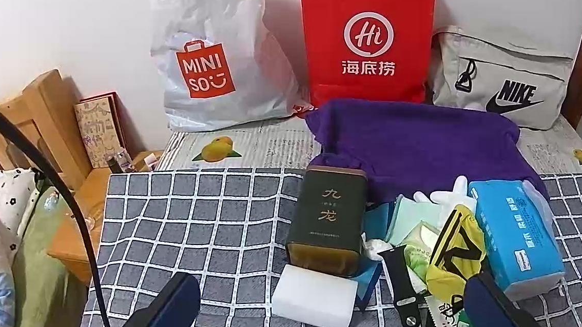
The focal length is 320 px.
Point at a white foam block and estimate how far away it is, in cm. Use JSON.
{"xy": [311, 298], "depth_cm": 30.2}
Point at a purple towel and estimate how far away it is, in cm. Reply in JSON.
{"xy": [408, 147], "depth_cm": 51.9}
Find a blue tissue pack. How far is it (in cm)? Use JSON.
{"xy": [522, 253], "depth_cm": 30.6}
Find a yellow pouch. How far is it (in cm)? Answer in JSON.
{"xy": [459, 251], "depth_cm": 32.8}
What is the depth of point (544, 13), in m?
0.559
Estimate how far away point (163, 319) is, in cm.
7.8
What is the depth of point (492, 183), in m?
0.386
